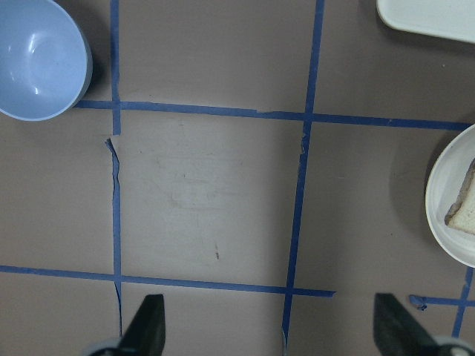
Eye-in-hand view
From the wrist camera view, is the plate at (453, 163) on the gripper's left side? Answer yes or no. no
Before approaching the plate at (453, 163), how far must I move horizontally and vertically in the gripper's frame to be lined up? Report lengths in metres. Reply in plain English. To line the gripper up with the plate at (453, 163) in its own frame, it should move 0.252 metres right and 0.046 metres up.
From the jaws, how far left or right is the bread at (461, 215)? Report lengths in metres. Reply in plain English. For the fingers to line up with the bread at (461, 215), the hand should shift 0.260 metres right.
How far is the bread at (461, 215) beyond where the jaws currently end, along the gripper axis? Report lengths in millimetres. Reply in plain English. Only counting the approach direction, the bread at (461, 215) is forward of the fingertip plane by 267 millimetres.
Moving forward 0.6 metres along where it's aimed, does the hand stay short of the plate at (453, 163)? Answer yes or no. no
